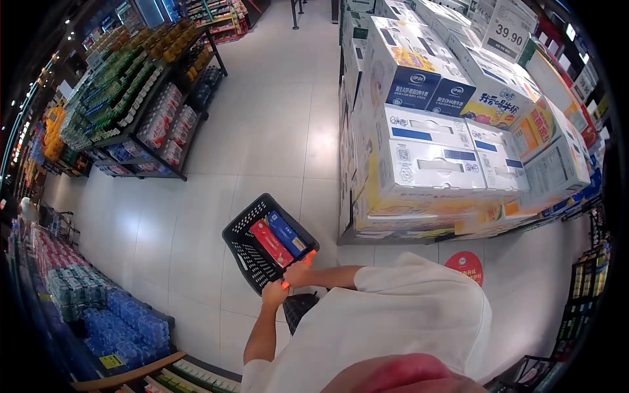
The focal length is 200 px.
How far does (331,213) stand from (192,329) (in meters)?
1.606

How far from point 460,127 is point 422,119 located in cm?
10.9

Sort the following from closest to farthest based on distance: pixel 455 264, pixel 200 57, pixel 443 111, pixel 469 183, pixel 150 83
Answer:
pixel 469 183, pixel 443 111, pixel 150 83, pixel 455 264, pixel 200 57

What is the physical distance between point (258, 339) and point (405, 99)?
675 millimetres

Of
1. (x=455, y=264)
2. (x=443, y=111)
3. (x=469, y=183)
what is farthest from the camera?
(x=455, y=264)

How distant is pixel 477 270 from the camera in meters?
1.248

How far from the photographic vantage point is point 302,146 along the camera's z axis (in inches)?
72.82

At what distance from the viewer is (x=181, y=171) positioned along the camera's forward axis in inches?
68.15

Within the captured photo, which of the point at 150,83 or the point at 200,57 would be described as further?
the point at 200,57

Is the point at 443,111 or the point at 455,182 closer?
the point at 455,182

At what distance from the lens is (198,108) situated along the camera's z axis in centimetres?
187.3

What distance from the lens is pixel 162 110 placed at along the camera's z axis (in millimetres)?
1329

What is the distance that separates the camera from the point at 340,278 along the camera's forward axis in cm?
51.1

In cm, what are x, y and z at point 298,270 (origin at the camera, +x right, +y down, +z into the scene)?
(-3.3, 28.1, 62.8)

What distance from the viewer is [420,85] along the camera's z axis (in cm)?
31.7

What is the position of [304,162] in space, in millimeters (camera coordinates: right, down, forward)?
(-40, -198, 1782)

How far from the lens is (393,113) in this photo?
1.199 ft

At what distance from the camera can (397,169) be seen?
0.322m

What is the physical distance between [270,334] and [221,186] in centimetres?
147.6

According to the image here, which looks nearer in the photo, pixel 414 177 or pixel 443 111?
pixel 414 177

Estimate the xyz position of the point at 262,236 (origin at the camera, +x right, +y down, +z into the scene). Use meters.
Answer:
(-0.287, 0.317, 1.212)

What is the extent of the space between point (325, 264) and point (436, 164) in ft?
3.873

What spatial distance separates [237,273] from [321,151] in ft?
4.302
